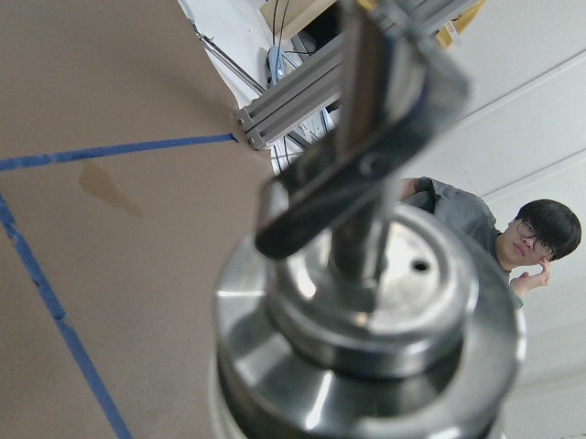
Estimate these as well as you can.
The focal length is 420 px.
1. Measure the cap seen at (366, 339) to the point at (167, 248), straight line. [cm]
My estimate is 35 cm.
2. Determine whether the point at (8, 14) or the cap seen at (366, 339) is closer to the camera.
The nearer one is the cap seen at (366, 339).
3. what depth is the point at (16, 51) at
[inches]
15 in or so.
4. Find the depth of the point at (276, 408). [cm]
It's about 11 cm away.
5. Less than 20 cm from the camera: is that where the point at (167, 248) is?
No.
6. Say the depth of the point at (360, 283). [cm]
13 cm from the camera.
